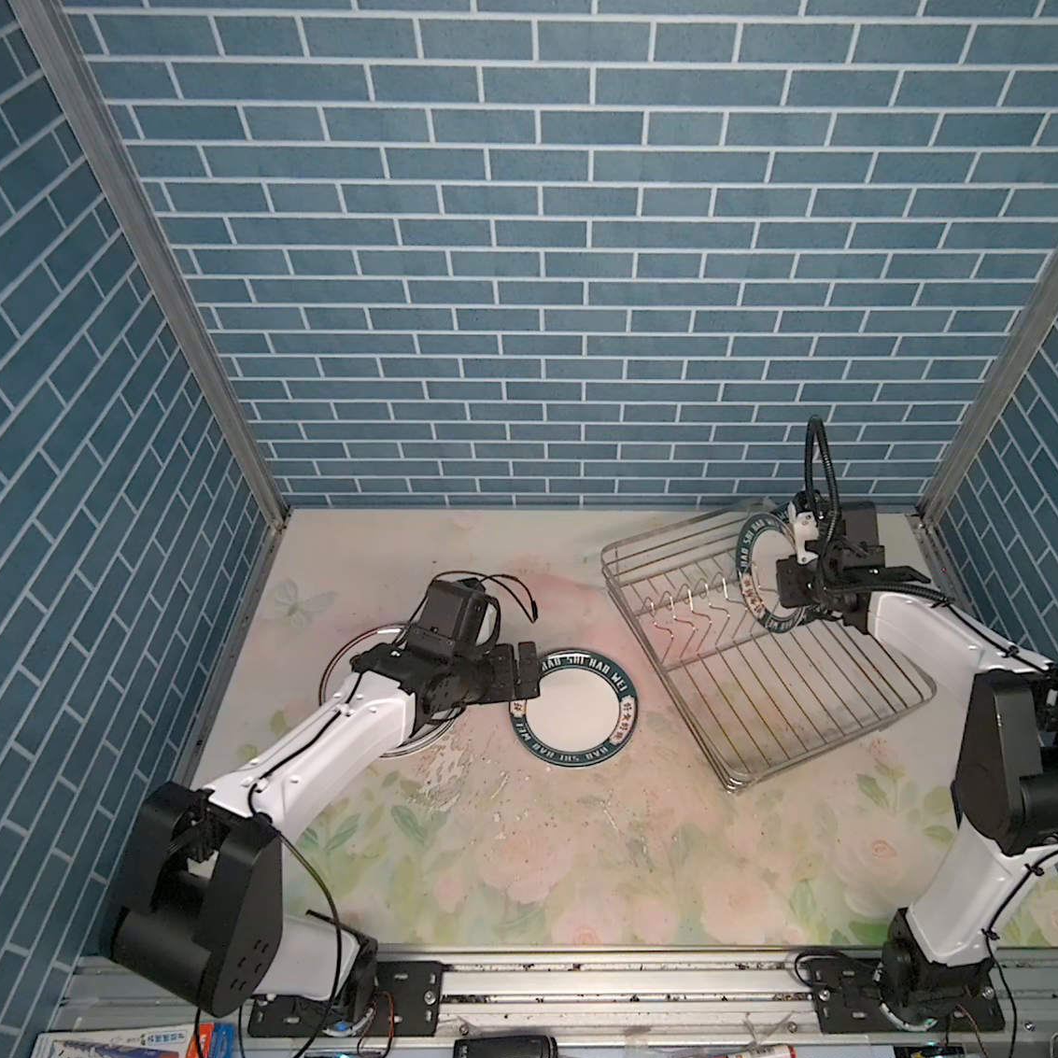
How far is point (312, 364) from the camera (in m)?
1.044
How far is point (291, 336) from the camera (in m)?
1.006
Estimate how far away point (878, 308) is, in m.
0.978
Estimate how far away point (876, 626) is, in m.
0.686
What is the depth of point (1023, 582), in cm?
102.5
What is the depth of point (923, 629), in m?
0.614
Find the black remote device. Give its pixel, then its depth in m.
(479, 1051), 0.681 m
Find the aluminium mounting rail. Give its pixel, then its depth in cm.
(1056, 996), 76.8 cm
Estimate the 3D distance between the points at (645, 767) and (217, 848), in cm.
57.7
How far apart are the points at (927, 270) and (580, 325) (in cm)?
47.8
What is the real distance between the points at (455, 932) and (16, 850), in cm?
45.7
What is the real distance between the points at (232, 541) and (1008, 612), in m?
1.241
